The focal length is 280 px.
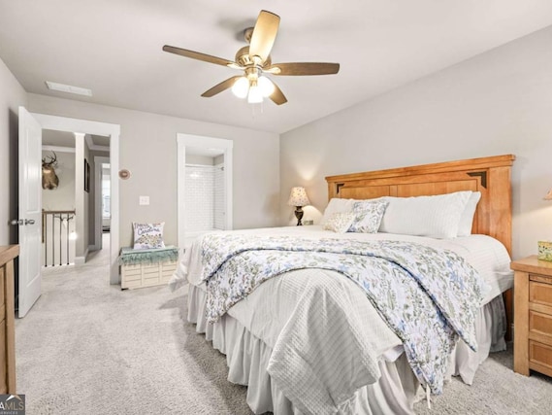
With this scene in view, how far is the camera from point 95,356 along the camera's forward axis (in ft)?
6.56

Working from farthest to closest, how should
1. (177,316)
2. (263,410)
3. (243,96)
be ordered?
(177,316) > (243,96) > (263,410)

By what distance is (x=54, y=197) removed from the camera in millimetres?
5650

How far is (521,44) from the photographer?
2.27 meters

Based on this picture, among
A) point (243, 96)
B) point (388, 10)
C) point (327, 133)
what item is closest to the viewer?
point (388, 10)

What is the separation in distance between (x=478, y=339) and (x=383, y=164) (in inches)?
79.0

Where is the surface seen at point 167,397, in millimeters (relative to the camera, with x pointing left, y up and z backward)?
(603, -1057, -1568)

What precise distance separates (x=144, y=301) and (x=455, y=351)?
2909 millimetres

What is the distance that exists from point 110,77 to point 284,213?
10.5 ft

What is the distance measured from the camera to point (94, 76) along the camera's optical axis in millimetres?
2874

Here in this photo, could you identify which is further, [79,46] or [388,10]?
[79,46]

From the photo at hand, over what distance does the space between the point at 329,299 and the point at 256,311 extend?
1.65 ft

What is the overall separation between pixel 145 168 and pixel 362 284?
3.65m

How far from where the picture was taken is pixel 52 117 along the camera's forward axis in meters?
3.43

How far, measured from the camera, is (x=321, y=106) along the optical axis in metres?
3.77

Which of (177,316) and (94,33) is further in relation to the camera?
(177,316)

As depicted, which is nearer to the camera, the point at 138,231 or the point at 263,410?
the point at 263,410

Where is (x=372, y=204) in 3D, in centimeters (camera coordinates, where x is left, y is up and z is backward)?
(-98, 3, -290)

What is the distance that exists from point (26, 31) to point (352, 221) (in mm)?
3138

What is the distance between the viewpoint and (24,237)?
276cm

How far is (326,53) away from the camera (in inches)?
97.2

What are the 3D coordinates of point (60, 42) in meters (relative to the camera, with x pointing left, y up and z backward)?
(1.75, 1.34, -2.29)

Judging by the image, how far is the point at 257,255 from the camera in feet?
5.59
